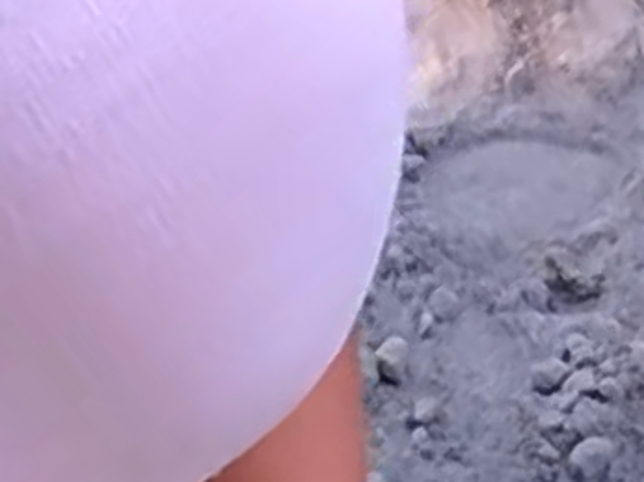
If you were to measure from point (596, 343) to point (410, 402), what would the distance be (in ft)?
0.299

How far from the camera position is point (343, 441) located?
1.323 feet

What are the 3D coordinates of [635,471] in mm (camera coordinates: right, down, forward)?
(136, 101, 523)

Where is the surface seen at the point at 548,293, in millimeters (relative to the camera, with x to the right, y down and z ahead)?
(112, 26, 601)

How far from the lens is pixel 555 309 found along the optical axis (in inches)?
23.32

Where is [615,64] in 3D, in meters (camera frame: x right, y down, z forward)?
(0.161, -0.097, 0.668)

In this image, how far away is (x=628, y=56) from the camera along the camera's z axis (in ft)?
2.234

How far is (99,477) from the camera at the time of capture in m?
0.170

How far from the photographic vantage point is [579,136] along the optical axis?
0.660 m

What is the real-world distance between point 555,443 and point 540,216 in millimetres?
145

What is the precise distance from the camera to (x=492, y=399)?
55.6 cm

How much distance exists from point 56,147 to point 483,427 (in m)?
0.436

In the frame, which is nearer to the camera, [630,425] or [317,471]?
[317,471]

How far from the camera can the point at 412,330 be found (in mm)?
589

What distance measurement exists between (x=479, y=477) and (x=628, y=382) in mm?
80

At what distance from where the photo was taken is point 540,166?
65.3 centimetres

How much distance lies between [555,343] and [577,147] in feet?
0.430

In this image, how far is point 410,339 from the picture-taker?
0.585 m

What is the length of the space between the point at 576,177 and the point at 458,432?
168 millimetres
